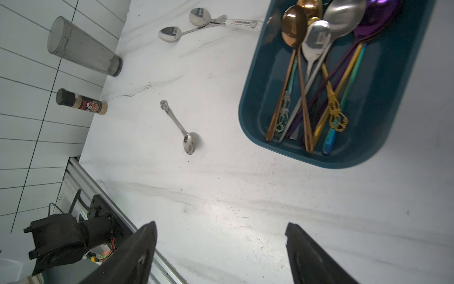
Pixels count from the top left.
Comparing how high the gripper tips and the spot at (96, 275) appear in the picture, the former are higher.
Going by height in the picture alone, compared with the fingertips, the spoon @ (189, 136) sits higher.
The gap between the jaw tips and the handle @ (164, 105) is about 34.1 cm.
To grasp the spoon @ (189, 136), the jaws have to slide left.
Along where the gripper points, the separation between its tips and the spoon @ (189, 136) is 22.9 cm.
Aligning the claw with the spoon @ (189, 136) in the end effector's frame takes 6.4 cm left and 4.7 cm down.
